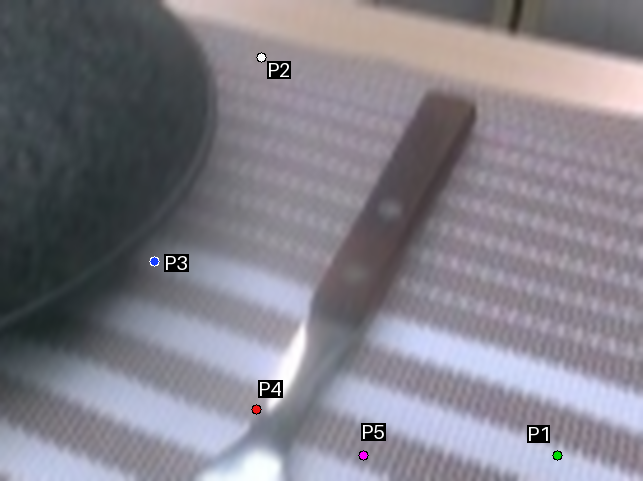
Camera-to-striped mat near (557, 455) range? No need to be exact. ~209mm
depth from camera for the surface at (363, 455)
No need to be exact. ~204mm
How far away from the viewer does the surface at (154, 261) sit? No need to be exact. ~243mm
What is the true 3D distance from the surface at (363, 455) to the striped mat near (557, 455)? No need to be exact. ~39mm
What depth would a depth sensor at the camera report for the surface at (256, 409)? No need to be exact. ~211mm
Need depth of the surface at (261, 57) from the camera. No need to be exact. ~325mm
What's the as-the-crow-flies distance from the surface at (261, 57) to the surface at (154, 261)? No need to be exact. ~106mm
